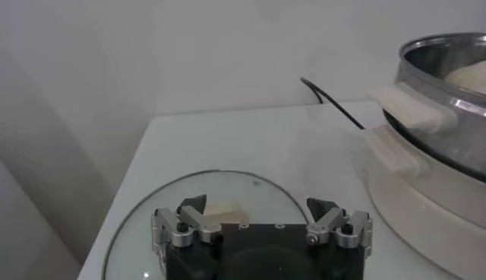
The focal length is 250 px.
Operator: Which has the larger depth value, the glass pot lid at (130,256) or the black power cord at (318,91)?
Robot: The black power cord.
